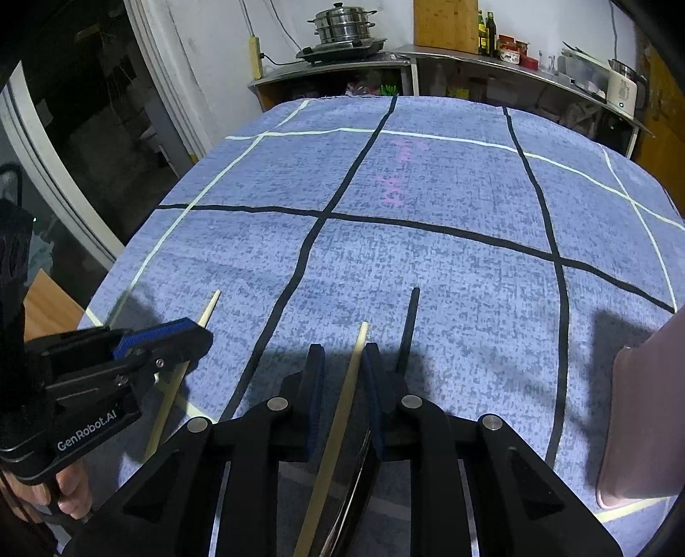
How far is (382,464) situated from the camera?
0.310 feet

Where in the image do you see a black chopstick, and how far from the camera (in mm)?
(408, 330), 127 mm

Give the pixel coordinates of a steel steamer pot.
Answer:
(342, 23)

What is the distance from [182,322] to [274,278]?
6.5 cm

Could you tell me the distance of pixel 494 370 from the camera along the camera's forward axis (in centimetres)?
10.6

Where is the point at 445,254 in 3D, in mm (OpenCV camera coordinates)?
(63, -20, 147)

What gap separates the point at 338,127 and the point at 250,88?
1.055m

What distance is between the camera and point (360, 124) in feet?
0.894

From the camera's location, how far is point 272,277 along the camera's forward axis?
0.162m

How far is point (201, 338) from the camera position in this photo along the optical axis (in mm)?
137

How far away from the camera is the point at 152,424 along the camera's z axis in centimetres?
11.8

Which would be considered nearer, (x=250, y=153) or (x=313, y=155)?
(x=313, y=155)

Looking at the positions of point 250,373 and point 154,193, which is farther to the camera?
point 154,193

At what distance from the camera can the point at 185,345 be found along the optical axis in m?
0.126

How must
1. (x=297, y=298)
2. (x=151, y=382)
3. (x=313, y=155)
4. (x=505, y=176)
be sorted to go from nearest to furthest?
(x=151, y=382)
(x=297, y=298)
(x=505, y=176)
(x=313, y=155)

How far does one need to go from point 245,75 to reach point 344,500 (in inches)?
54.17

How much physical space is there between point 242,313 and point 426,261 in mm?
114

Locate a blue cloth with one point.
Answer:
(428, 193)

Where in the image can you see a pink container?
[638,420]

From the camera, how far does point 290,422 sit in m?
0.072

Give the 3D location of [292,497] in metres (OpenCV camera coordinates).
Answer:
(-0.022, 0.096, 0.091)
